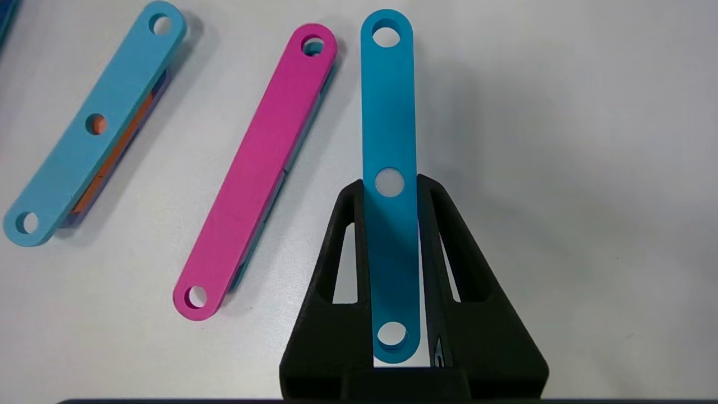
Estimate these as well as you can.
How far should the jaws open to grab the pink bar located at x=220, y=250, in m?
0.020 m

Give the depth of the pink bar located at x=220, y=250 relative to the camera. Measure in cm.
14.8 cm

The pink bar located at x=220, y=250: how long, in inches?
5.1 in

